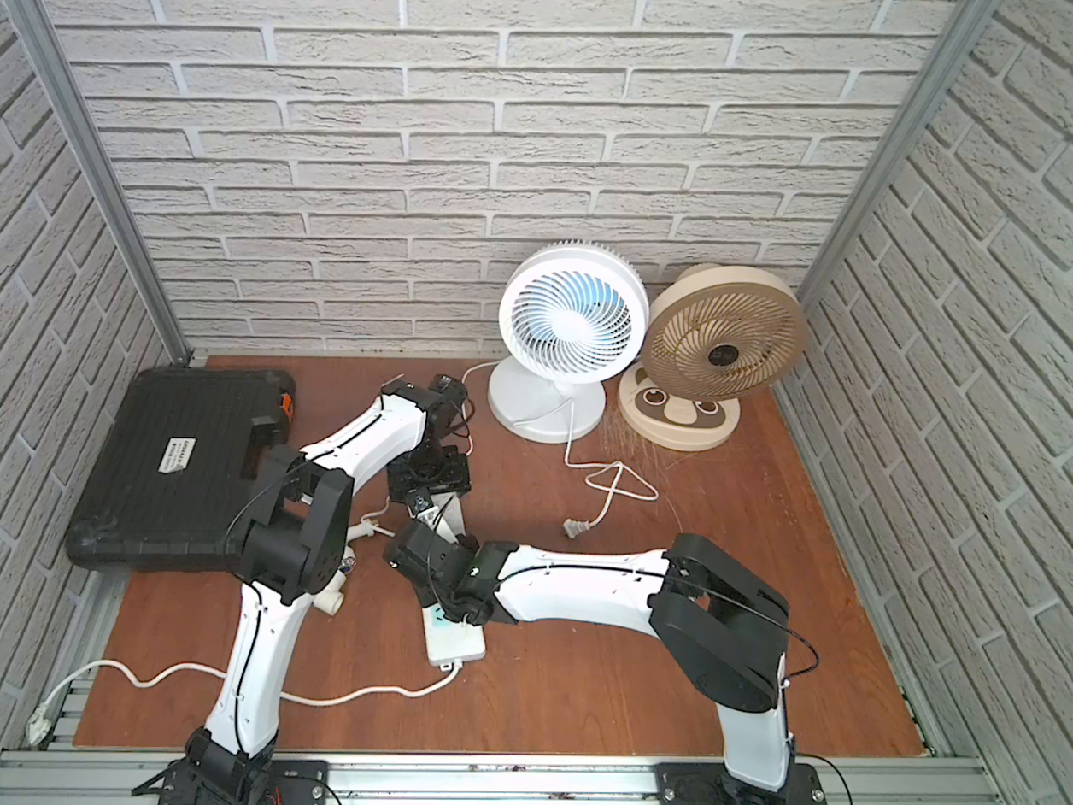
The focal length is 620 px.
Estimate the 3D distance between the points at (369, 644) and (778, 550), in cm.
65.2
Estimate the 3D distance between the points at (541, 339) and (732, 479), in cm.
41.8
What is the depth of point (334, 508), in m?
0.579
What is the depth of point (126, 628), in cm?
89.3
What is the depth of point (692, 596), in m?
0.546
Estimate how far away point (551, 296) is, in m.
0.900
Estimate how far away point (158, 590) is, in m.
0.930
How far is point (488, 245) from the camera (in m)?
1.076
